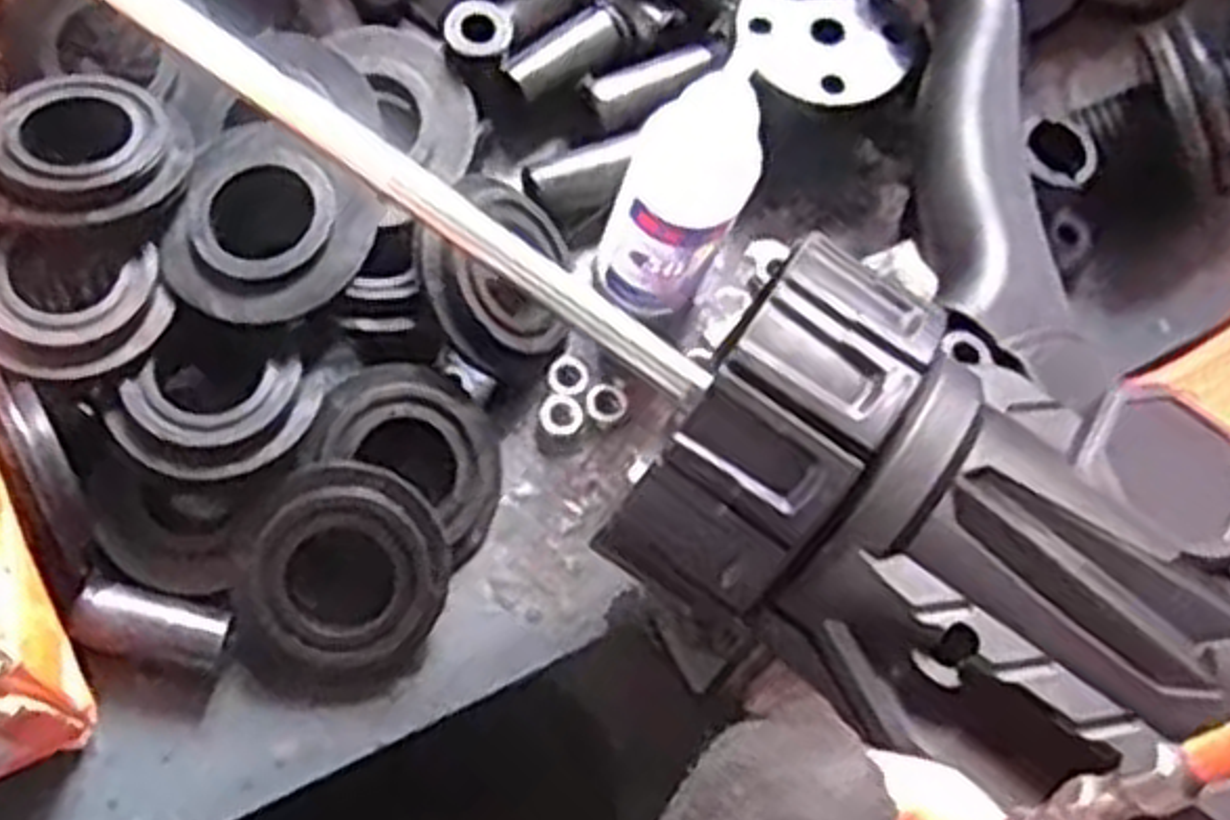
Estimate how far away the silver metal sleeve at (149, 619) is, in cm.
29.1
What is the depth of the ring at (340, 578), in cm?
28.8
